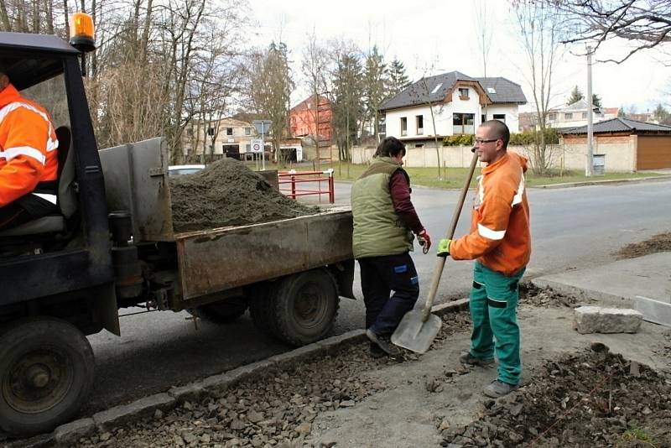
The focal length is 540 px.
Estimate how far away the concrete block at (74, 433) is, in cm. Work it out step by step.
Endpoints: (53, 439), (95, 423)
Real size ≈ 26.0 cm
Apparent size = √((95 - 53)² + (439 - 423)²) = 45 px
Depth = focal length · real size / apparent size = 540 · 26.0 / 45 = 312.0 cm
